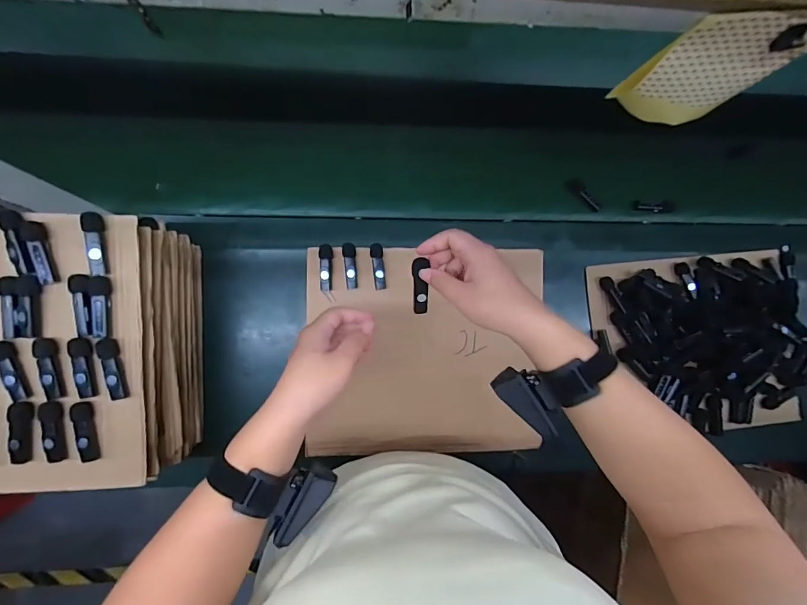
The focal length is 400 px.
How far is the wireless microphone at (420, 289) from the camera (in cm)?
42.4
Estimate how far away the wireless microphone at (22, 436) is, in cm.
42.0
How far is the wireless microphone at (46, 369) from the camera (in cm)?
41.9
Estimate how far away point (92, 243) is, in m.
0.411
